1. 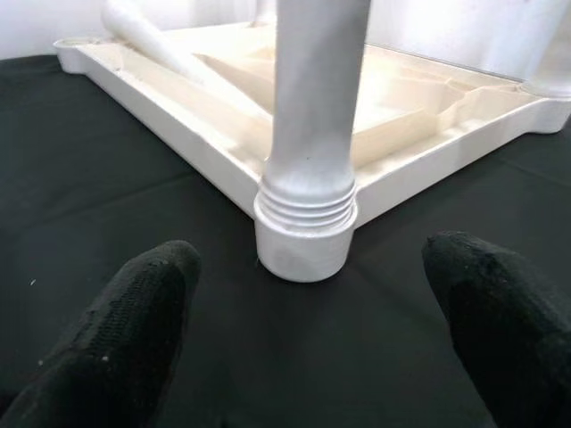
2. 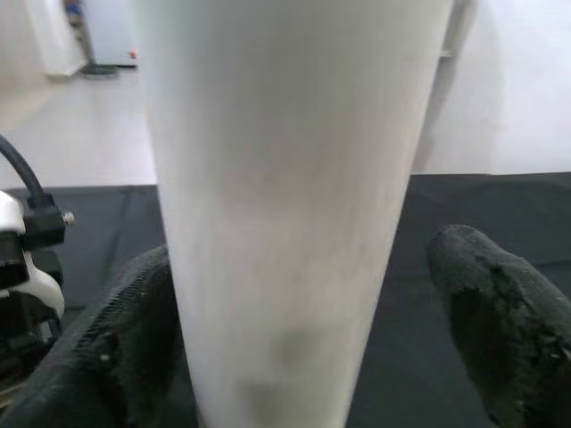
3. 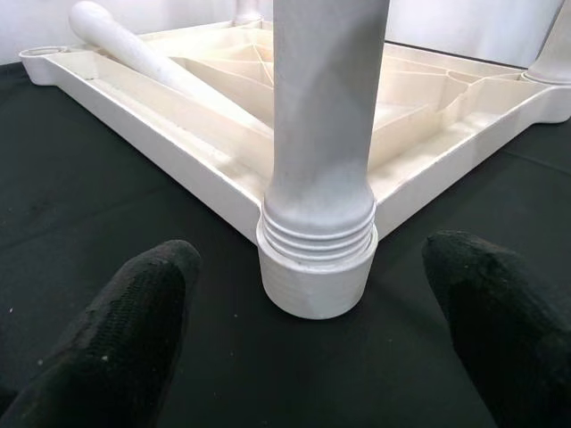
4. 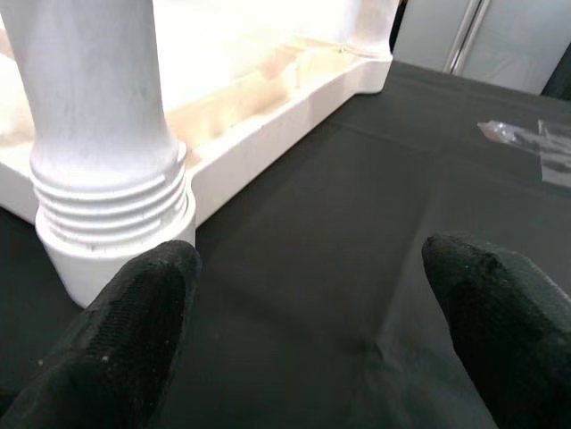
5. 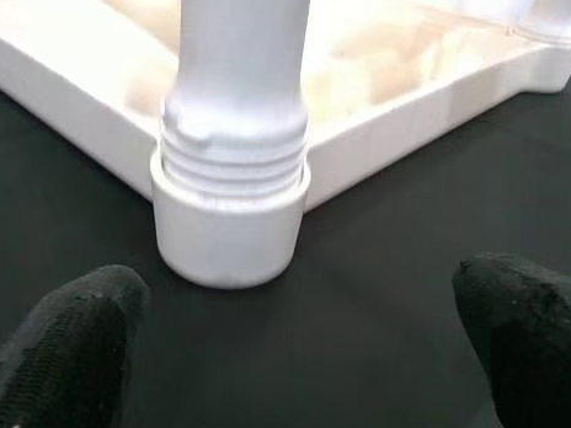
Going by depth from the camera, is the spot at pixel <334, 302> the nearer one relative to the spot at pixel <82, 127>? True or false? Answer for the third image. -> True
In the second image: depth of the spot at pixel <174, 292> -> 74mm
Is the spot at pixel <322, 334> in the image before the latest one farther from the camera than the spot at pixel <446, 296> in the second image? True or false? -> True
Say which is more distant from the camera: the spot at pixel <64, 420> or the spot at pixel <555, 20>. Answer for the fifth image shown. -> The spot at pixel <555, 20>
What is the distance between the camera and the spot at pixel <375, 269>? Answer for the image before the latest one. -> 194mm
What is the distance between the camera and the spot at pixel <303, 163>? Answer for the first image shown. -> 152mm
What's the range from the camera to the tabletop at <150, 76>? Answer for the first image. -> 390mm
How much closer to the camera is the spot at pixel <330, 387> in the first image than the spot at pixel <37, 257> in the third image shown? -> 53mm
